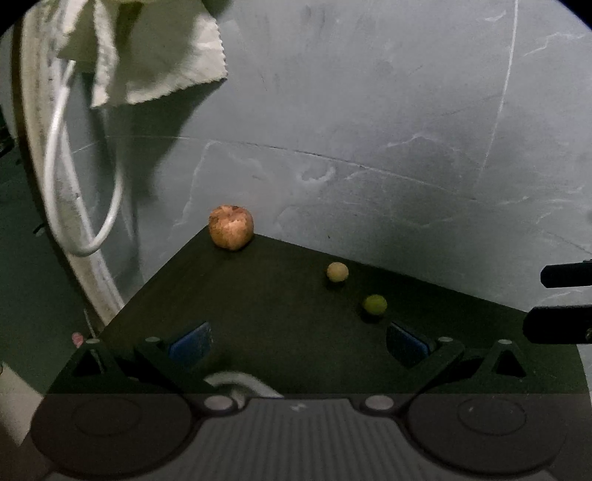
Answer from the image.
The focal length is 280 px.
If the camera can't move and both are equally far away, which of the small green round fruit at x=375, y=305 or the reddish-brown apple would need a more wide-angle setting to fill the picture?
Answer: the reddish-brown apple
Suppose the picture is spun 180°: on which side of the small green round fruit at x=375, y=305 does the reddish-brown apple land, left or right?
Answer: right
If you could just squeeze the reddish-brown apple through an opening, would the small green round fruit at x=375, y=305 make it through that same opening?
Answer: yes
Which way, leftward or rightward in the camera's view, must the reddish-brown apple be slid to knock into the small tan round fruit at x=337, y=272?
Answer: rightward
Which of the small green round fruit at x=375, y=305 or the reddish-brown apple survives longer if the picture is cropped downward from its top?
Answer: the small green round fruit
